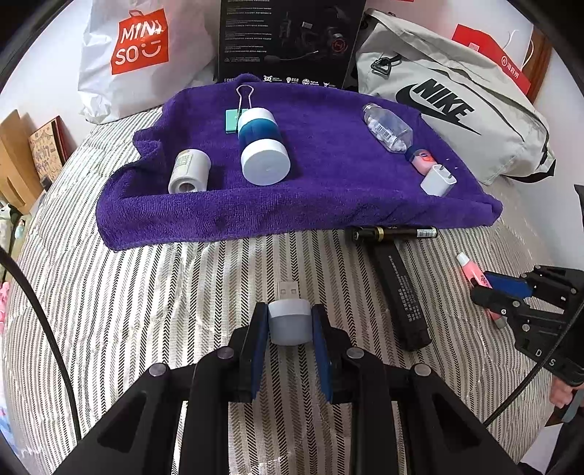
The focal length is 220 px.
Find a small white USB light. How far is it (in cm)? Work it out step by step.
Pixel: (289, 322)
Opposite edges: (269, 314), (311, 313)
Size in the image = sqrt((311 - 269)^2 + (314 - 313)^2) = 42 px
Actual size: about 2.1 cm
Distance from the camera = focal length * actual size / size in the image = 220 * 2.1 / 42 = 11.0 cm
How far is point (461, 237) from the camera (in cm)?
17.9
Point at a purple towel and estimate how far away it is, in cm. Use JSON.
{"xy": [329, 190], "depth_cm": 13.1}
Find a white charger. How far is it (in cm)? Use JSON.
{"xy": [438, 180], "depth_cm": 17.8}
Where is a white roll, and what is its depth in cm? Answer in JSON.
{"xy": [189, 172], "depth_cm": 13.5}
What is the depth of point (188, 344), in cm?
11.2
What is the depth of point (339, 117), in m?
0.25
